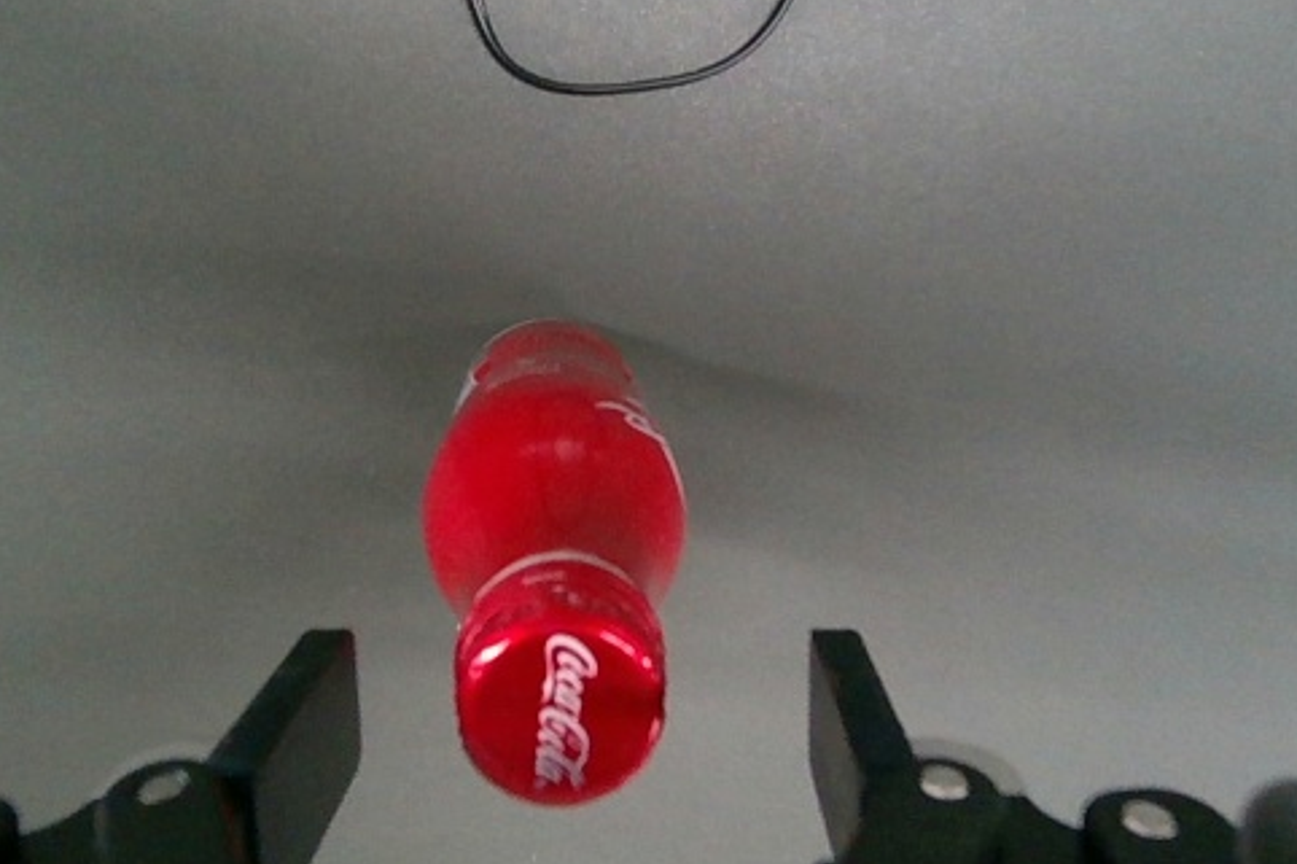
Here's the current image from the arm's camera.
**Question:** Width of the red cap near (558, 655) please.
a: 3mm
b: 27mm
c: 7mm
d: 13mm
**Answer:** b

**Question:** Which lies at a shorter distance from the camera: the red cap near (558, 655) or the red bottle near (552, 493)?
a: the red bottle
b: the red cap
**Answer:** b

